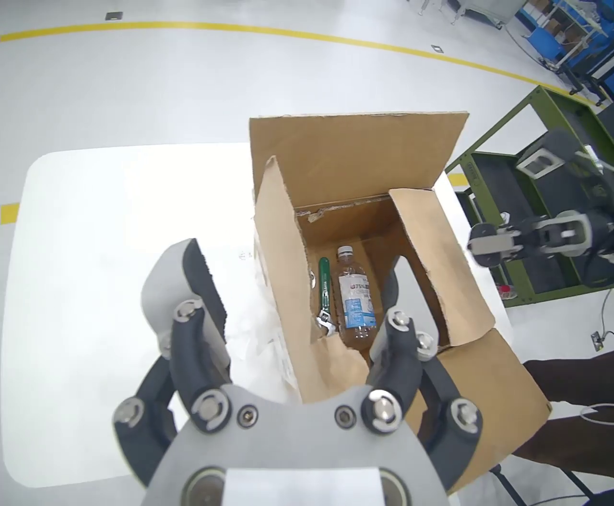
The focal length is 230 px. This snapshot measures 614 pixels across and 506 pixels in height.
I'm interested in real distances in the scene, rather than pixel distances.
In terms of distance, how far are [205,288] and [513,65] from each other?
457.0cm

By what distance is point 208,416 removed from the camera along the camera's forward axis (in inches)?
2.27

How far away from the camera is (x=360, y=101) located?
63.60 inches

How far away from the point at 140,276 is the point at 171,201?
15.9cm

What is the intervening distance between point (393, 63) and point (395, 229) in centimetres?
225.7

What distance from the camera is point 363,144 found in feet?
0.885

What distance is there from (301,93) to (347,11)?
143.8 cm

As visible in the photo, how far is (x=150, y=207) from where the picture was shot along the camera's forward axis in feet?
1.439

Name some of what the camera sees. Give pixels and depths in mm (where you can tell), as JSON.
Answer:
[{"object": "green-handled wrench", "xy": [324, 293], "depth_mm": 447}, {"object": "green cart", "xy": [487, 182], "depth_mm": 938}, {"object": "clear bottle", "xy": [355, 306]}]

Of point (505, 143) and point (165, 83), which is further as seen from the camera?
point (505, 143)

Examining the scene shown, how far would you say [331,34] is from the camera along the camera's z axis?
6.000 ft

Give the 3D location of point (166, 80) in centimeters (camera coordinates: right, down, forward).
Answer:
(-79.0, -104.3, 129.7)

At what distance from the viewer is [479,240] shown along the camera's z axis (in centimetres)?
28.2

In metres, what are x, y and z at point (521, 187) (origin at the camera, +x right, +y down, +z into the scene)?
(1.049, -0.319, 1.016)

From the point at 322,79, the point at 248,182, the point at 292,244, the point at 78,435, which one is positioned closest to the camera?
the point at 292,244

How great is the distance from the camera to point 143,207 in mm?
435

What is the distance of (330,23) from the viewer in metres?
1.896

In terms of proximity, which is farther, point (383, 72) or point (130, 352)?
point (383, 72)
